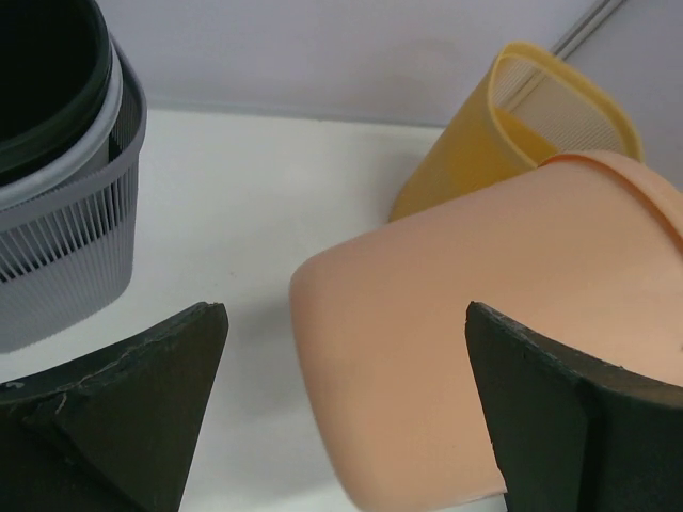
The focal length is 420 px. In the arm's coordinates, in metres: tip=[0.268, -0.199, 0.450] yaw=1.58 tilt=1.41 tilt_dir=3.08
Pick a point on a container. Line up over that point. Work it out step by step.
Container: at (568, 245)
Where the gripper would land: (196, 438)
Offset right in the image ≈ 0.150 m
Offset up in the image ≈ 0.073 m
Image right, in the arm's axes = (cos(yaw), sin(yaw)) = (cos(1.58), sin(1.58)) = (-0.009, 1.000)
Image up, in the arm's axes = (-sin(yaw), cos(yaw)) = (-1.000, -0.009)
Move = offset right × image right + offset up × image up = 0.150 × (-0.009, 1.000) + 0.073 × (-1.000, -0.009) = (-0.074, 0.149) m
Target = tip + move = (0.268, -0.199) + (-0.074, 0.149) = (0.194, -0.050) m
Length of the move = √((-0.074)² + 0.149²) = 0.166 m
Already lined up (within 0.02 m)? 0.166 ≥ 0.02, so no
